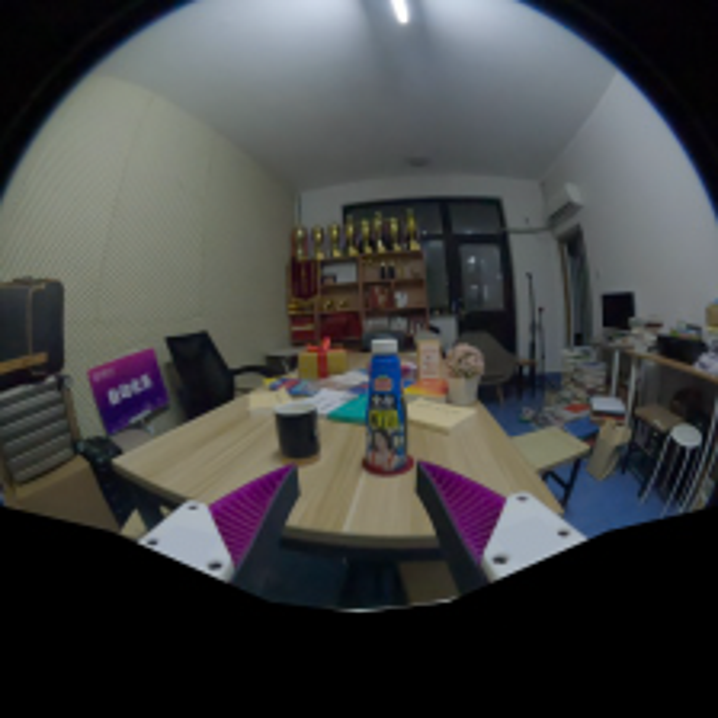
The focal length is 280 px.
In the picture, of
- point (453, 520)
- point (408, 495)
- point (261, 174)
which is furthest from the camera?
point (261, 174)

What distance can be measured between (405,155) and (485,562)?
366.7 cm

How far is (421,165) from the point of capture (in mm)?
2932

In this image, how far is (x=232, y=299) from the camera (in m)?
2.472

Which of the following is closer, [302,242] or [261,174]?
[261,174]

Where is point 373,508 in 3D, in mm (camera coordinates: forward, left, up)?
(349, -17, -209)

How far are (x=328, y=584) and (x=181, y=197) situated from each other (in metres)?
2.624

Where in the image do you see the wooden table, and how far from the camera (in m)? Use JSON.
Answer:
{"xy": [225, 450], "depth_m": 0.518}

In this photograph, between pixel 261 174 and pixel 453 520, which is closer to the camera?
pixel 453 520

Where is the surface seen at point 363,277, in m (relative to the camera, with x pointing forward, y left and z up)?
(3.483, -0.038, 1.024)

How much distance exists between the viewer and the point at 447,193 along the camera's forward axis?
325.0 cm

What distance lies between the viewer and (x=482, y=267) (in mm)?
3378

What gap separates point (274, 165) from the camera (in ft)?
8.610

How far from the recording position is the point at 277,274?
3.274m

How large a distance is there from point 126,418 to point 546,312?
4.680 m

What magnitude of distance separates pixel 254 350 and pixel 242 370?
929mm

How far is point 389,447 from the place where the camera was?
44.0cm

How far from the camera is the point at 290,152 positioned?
240.4 centimetres
